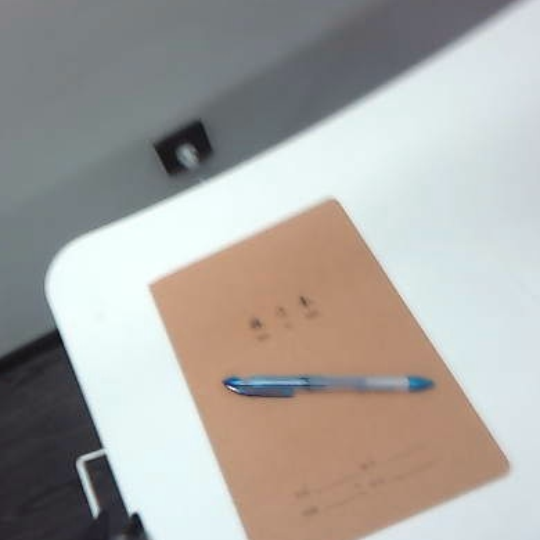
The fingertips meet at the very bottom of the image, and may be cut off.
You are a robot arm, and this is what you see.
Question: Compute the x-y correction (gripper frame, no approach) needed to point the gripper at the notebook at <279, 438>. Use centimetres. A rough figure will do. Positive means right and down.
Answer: (8, 24)

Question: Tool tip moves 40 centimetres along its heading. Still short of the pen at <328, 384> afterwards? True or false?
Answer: false

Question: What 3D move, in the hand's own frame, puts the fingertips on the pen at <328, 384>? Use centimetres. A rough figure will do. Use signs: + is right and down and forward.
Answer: (12, 21, 30)

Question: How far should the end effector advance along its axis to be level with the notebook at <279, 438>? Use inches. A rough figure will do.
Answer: 11

